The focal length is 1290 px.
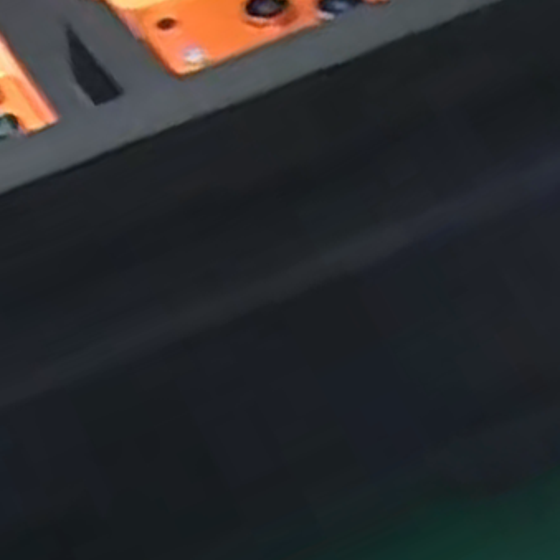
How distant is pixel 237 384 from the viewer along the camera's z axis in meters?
0.379

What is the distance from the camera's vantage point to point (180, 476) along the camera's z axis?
0.393 m

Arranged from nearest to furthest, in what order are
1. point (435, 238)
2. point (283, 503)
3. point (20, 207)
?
point (20, 207) → point (435, 238) → point (283, 503)

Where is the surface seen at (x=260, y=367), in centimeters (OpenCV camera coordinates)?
(-0.6, 2.6, 37.9)

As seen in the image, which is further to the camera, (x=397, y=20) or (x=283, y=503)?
(x=283, y=503)

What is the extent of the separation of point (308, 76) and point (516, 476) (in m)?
0.217

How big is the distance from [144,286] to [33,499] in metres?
0.080

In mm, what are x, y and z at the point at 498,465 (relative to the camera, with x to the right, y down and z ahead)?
(79, 67, 477)

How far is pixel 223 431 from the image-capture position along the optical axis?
38.9 centimetres

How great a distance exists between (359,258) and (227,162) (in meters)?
0.059

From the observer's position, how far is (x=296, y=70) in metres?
0.337

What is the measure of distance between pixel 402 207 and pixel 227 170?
60 millimetres

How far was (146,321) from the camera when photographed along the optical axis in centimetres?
34.5

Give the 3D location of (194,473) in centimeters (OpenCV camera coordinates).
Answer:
(-2.6, 6.0, 39.6)

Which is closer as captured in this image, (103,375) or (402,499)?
(103,375)

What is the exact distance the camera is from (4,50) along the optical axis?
1.230 ft

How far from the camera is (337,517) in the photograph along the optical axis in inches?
17.35

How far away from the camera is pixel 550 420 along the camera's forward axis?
0.479 meters

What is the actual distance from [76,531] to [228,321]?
0.085 meters

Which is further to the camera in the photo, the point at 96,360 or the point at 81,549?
the point at 81,549

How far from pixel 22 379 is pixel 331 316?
9.4cm

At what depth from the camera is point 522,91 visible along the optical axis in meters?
0.366

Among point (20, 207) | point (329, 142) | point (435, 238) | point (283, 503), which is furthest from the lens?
point (283, 503)
